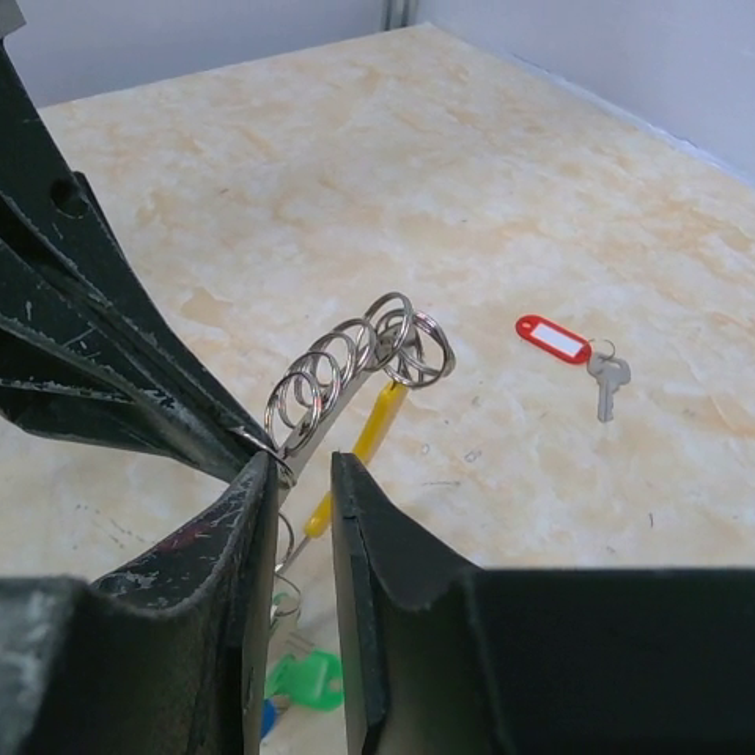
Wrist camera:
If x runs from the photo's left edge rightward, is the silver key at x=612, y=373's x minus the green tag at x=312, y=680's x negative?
no
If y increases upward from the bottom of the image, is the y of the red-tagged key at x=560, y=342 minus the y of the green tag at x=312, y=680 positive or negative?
positive
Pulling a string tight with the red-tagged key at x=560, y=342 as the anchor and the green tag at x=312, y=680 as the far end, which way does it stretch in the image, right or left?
left
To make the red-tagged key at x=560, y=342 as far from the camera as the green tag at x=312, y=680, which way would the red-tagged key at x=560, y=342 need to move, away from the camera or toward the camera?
toward the camera
